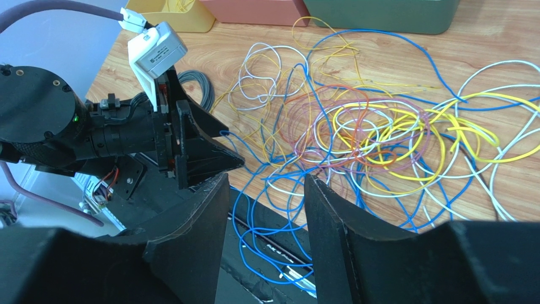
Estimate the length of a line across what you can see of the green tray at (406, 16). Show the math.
Real size: about 16.3 cm
Edge pixels: (316, 17), (453, 17)
Size in the image = 453 - 316 = 137 px
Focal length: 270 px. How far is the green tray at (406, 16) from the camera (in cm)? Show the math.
Depth = focal length * real size / size in the image = 270 * 16.3 / 137 = 32.1 cm
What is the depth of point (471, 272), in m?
0.031
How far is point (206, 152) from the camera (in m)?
0.296
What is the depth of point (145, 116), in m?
0.272
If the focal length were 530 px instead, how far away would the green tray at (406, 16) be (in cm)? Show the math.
Depth = focal length * real size / size in the image = 530 * 16.3 / 137 = 63.1 cm
